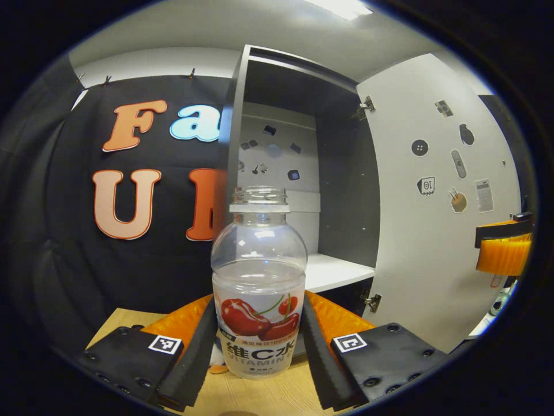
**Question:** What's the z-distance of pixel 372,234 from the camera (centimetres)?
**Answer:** The depth is 41.9 centimetres.

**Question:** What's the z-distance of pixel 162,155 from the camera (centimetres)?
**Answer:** The depth is 60.0 centimetres.

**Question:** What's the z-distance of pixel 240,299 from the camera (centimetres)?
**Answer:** The depth is 9.0 centimetres.

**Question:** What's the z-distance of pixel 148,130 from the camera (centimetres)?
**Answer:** The depth is 57.4 centimetres.

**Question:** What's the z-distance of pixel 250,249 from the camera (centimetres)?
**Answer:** The depth is 10.2 centimetres.

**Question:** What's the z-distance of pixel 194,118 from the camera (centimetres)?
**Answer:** The depth is 66.6 centimetres.

